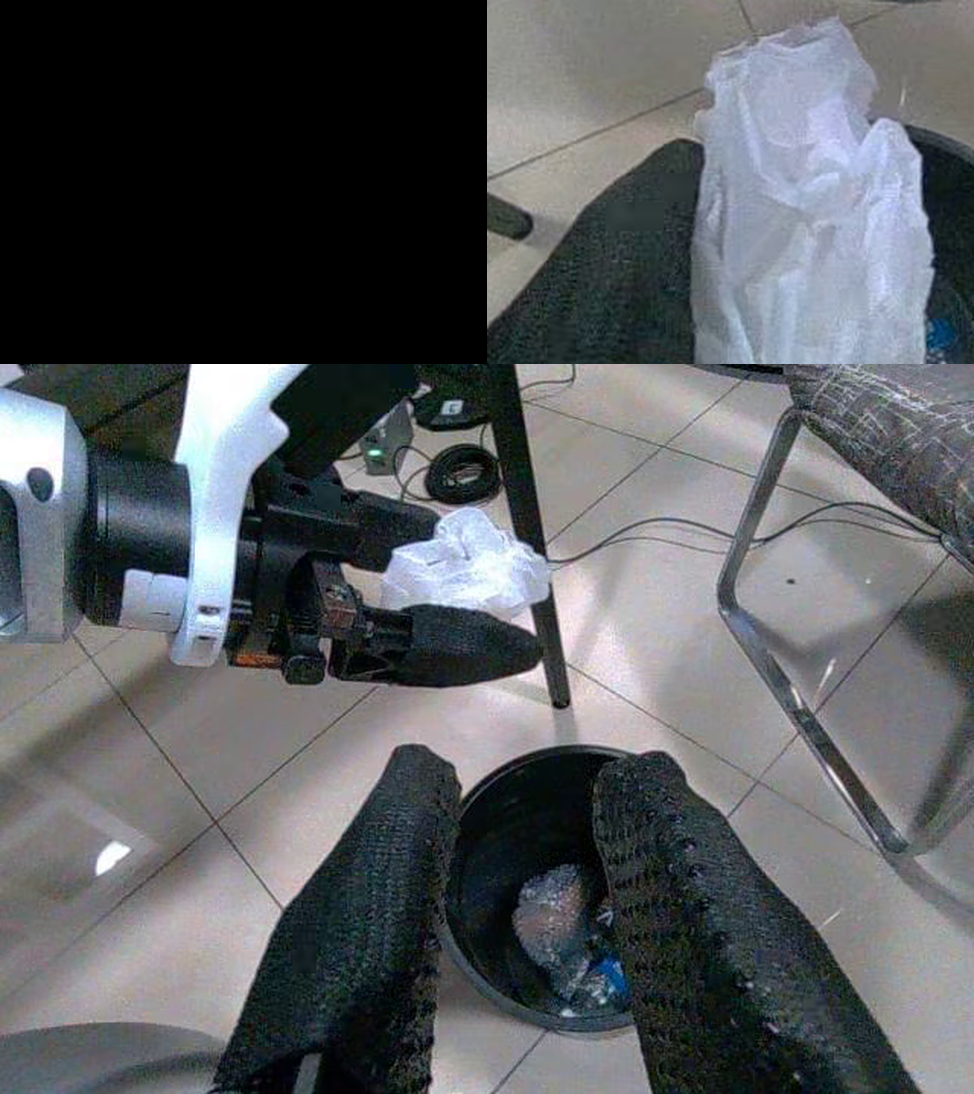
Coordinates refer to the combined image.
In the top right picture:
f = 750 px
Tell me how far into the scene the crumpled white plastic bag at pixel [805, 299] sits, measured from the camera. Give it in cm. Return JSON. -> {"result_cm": 8.9}
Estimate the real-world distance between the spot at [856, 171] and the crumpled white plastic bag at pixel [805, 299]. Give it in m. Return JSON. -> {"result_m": 0.017}
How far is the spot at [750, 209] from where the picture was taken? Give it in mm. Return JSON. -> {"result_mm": 90}
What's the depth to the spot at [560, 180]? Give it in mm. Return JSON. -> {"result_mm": 740}
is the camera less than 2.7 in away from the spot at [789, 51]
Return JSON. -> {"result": false}
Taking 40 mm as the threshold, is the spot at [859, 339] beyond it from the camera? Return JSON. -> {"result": true}
